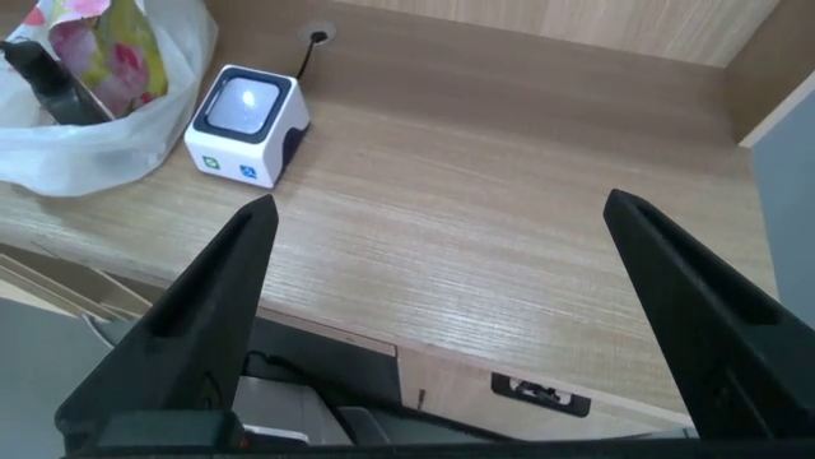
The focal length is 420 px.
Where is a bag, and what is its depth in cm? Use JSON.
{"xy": [60, 160], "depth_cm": 41.2}
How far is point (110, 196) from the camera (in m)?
0.447
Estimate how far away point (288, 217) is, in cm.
43.9
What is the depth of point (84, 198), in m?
0.445
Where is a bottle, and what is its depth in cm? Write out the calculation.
Pixel: (66, 100)
Edges: (37, 98), (66, 70)
Size in pixels = sqrt((66 - 37)**2 + (98 - 70)**2) = 40 px
Real size ~ 3.7 cm
Depth = focal length * real size / size in pixels = 420 * 3.7 / 40 = 38.9 cm
